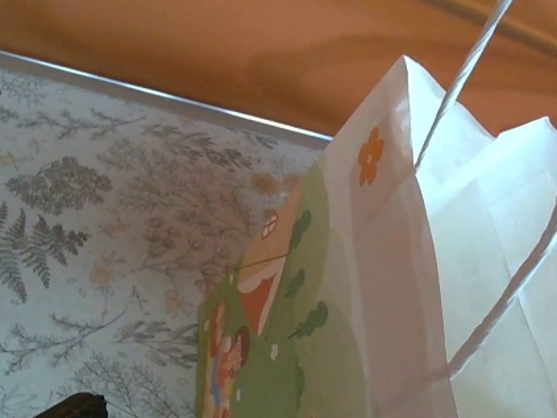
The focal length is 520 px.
**Question:** From the camera's point of view, which is nearer: pixel (50, 253) or pixel (360, 311)?
**Answer:** pixel (360, 311)

**Question:** From the camera's point of view, which is nearer: pixel (181, 186) or pixel (398, 197)?
**Answer:** pixel (398, 197)

**Question:** From the camera's point of view, which is nearer: pixel (183, 191) or pixel (235, 393)?
**Answer:** pixel (235, 393)

